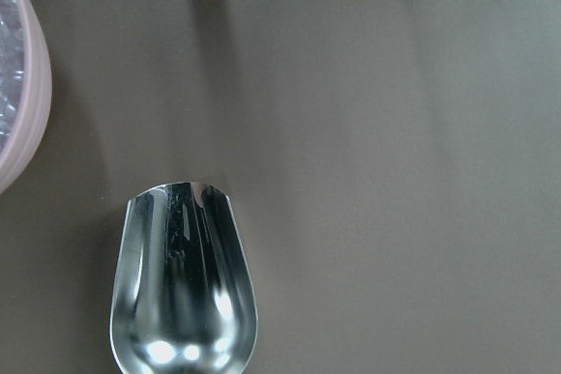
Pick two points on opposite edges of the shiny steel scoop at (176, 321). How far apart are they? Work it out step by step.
Actual size ≈ 9.9 cm
Opposite edges: (110, 317), (257, 327)
Apparent size = √((257 − 110)² + (327 − 317)²) = 147 px
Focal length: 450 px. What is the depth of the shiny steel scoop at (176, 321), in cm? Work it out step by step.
Distance = focal length × actual size / apparent size = 450 × 9.9 / 147 = 30.3 cm
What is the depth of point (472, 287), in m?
0.335
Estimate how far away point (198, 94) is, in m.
0.327
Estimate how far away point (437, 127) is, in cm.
32.8
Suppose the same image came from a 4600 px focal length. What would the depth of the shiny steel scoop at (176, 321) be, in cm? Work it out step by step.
Distance = focal length × actual size / apparent size = 4600 × 9.9 / 147 = 309.8 cm
